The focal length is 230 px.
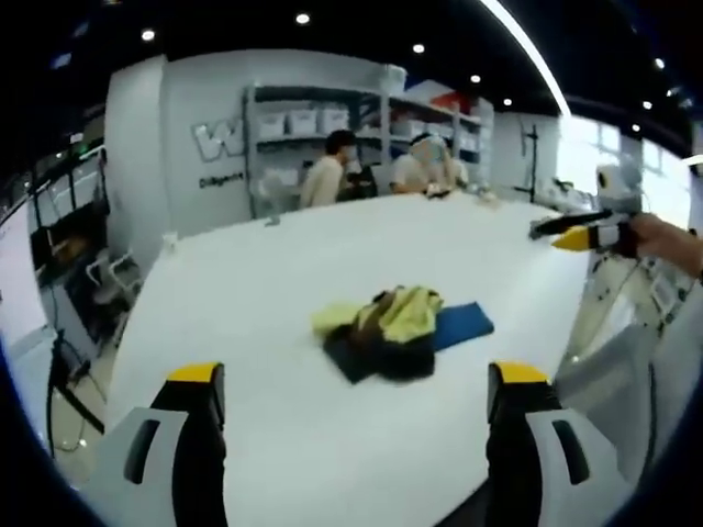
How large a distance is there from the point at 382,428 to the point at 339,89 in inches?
108.90

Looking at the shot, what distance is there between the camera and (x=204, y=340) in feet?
1.124

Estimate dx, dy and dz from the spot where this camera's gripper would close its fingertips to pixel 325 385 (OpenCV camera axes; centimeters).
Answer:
(-4.0, 11.4, 15.8)

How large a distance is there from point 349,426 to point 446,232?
2.455ft

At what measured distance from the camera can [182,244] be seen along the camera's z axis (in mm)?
796

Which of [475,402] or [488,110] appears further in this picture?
[488,110]

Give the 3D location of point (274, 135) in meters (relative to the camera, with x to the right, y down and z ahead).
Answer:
(-0.797, -1.223, 1.902)

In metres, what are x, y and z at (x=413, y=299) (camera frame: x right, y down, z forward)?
(0.088, 0.056, 0.356)

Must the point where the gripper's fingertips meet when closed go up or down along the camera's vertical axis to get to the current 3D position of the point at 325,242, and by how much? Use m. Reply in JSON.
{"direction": "up", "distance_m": 0.118}

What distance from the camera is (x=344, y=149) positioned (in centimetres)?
164.0

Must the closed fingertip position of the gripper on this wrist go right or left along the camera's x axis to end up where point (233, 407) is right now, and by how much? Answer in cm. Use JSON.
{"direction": "left", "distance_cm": 16.2}

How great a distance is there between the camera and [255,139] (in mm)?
1775

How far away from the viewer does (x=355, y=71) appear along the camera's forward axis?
252.8 cm

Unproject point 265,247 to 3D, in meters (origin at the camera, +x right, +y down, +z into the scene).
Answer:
(-0.298, -0.051, 0.718)

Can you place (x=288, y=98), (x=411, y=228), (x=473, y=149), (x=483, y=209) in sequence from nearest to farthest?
(x=411, y=228) < (x=483, y=209) < (x=288, y=98) < (x=473, y=149)

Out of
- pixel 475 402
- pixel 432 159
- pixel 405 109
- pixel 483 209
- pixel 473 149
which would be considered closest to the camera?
pixel 475 402

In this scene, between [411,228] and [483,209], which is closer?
[411,228]

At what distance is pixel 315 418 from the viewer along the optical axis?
0.236 m

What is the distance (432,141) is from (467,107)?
3.745 meters

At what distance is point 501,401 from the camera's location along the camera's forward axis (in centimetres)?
6.7

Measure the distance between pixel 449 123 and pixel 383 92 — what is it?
175.8 centimetres

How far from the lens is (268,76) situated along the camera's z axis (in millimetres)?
1986

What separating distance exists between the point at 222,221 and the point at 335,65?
2.567m

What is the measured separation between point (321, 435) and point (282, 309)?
0.267m

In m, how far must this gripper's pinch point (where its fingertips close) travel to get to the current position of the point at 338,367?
0.211

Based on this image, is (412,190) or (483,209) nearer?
(483,209)

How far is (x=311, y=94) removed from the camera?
6.988 ft
